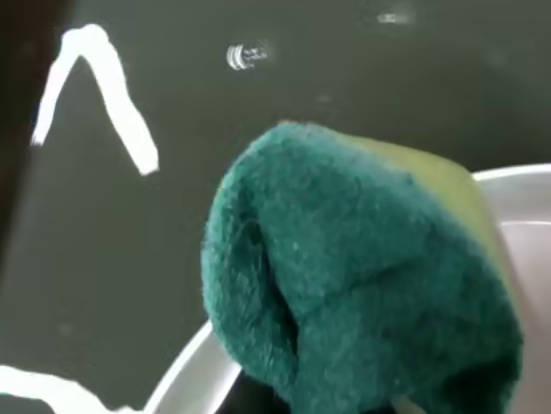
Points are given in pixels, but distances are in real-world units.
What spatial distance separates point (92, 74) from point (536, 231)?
0.359 ft

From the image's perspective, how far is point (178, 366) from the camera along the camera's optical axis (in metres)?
0.11

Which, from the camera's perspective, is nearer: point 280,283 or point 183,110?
point 280,283

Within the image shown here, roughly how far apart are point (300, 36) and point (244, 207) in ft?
0.16

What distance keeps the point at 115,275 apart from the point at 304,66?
0.07m

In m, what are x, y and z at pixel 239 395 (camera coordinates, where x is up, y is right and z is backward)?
(-0.031, -0.006, -0.072)

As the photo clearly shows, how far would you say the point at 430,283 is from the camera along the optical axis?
0.237 feet

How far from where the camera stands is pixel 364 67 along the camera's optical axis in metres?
0.10

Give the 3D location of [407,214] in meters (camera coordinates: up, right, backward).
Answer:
(-0.001, 0.022, -0.071)

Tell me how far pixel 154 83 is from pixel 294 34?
3.5 cm

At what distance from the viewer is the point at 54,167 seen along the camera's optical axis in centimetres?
10.9

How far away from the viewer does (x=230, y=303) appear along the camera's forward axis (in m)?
0.08

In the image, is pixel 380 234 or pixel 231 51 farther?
pixel 231 51

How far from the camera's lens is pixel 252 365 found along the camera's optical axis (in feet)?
0.26

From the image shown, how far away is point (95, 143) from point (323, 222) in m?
0.07

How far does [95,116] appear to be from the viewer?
0.11 m

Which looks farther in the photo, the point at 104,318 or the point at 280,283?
the point at 104,318

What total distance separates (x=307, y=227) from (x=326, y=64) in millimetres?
47

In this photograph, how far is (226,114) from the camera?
0.10 meters

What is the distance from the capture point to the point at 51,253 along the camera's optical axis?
110mm

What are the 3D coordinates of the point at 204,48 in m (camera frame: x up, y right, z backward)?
(0.038, -0.017, -0.104)
